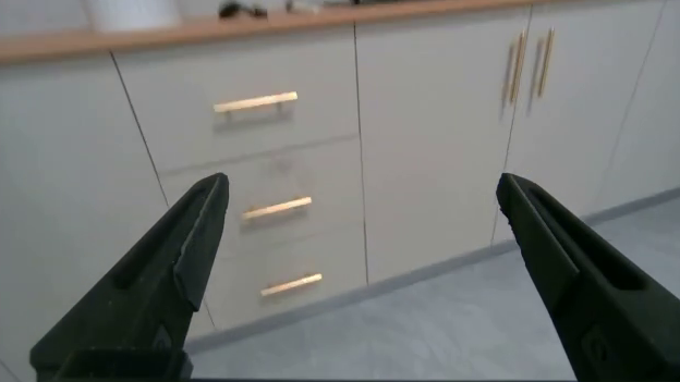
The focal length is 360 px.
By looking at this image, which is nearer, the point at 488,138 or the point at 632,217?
the point at 488,138

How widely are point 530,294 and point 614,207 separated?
18.07 inches

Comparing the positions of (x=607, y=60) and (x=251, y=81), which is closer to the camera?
(x=251, y=81)

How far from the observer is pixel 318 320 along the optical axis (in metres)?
0.951

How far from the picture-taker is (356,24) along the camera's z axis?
0.619 metres

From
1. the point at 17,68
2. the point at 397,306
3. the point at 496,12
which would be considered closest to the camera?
the point at 17,68

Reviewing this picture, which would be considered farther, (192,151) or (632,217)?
(632,217)

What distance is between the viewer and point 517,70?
2.526 ft

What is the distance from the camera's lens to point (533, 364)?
82.4 cm

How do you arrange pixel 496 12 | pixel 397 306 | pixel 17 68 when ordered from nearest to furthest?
pixel 17 68, pixel 496 12, pixel 397 306

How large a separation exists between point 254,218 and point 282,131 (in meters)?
0.189

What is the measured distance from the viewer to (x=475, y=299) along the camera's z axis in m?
0.984

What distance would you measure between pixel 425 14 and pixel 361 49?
13.5cm

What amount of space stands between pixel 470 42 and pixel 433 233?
0.454 m

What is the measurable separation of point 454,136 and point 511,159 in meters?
0.202

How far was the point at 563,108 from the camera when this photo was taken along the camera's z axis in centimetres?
87.3

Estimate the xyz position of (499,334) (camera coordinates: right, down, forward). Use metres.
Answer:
(0.400, 0.362, 0.892)

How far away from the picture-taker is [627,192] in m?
1.121

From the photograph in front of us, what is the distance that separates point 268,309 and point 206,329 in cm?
14.5

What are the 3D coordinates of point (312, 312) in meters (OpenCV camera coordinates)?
(-0.075, 0.328, 0.956)

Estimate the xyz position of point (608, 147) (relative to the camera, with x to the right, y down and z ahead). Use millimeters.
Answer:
(753, -122, 995)

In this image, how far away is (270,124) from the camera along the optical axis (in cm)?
65.4

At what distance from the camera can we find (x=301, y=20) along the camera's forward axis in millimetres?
585
